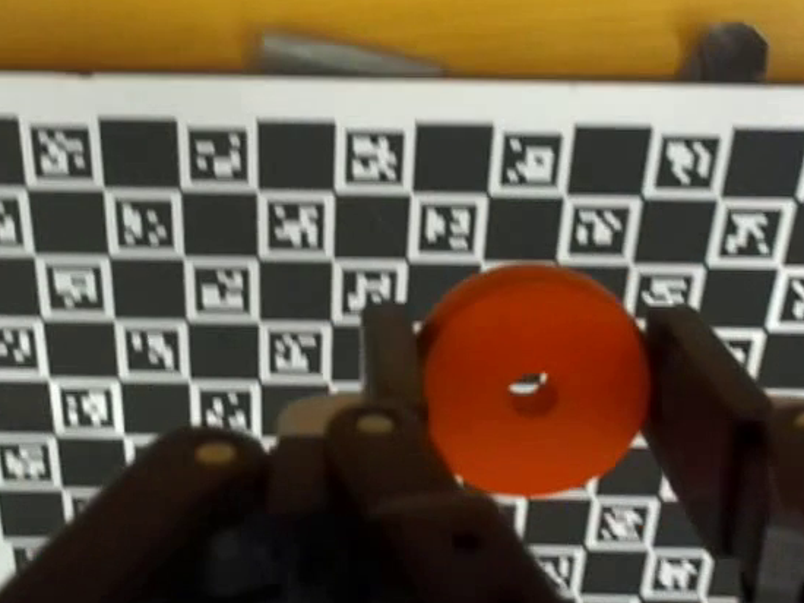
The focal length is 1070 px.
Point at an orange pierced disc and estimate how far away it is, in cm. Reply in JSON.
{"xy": [540, 379], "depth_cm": 16.1}
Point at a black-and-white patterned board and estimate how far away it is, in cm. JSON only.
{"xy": [176, 218], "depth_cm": 28.2}
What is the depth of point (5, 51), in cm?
28.3
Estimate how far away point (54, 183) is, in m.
0.278
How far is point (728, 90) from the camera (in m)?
0.266
